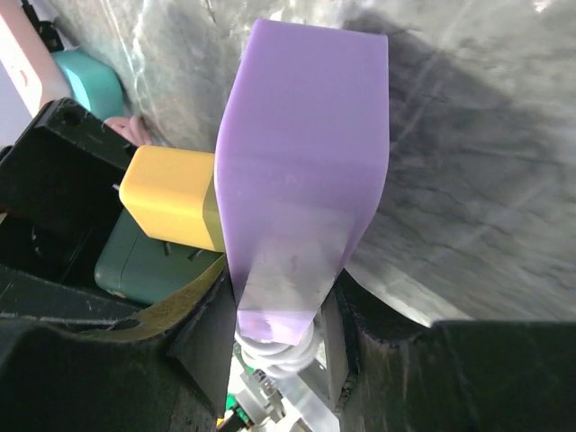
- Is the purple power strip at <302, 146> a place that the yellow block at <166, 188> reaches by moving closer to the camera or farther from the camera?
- closer
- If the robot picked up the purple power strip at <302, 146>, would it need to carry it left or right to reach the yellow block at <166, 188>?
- left
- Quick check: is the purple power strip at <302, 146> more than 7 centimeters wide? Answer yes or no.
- no
